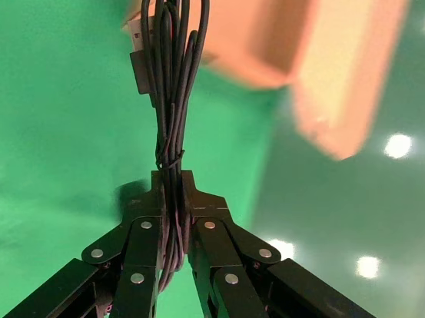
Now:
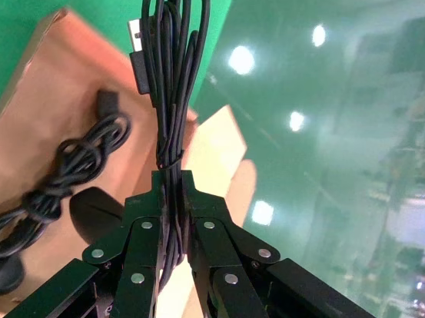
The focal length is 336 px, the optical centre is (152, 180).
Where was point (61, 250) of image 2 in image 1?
[247, 16]
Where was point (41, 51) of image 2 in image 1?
out of view
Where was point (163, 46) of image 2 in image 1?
moved
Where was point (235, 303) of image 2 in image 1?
on the gripper
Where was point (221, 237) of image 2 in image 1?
on the gripper
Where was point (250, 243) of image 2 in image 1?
on the gripper
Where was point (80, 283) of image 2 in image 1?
on the gripper
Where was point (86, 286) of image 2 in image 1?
on the gripper
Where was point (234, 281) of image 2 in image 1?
on the gripper
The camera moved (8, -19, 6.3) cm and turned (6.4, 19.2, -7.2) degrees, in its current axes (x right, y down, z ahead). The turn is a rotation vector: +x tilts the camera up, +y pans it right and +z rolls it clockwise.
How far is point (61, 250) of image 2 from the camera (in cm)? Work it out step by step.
In image 1: (247, 16)
Lens distortion: small
With the camera's turn undone = (247, 16) rotated by (-6.4, -19.2, 7.2) degrees = (146, 71)
Disparity in y = 71 - 250 = -179 px
Pixels from centre = 71 - 180 = -109 px
Depth = (focal length * move down - pixels from centre * move ahead) / disparity = (336 * (-19) - (-109) * 6.3) / (-179) = (-6384 - (-686.7)) / (-179) = -5697.3 / (-179) = 31.8 cm
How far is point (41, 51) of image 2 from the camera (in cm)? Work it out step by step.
In image 1: out of view, so can't triangulate
Depth by eye: about 28.5 cm
